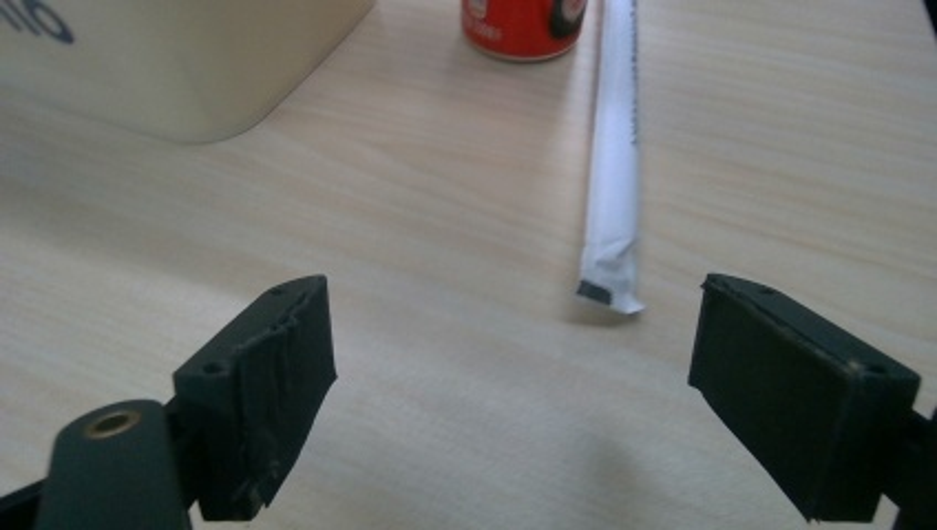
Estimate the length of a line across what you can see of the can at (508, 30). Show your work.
Real size ≈ 5.0 cm
Opposite edges: (465, 30), (580, 30)
Size in the image = 580 − 465 = 115 px
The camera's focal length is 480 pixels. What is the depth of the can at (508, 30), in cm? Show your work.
Depth = focal length × real size / size in the image = 480 × 5.0 / 115 = 20.9 cm
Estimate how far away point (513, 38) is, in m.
0.204
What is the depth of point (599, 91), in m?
0.200
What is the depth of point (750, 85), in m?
0.212
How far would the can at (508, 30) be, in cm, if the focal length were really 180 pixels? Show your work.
Depth = focal length × real size / size in the image = 180 × 5.0 / 115 = 7.8 cm
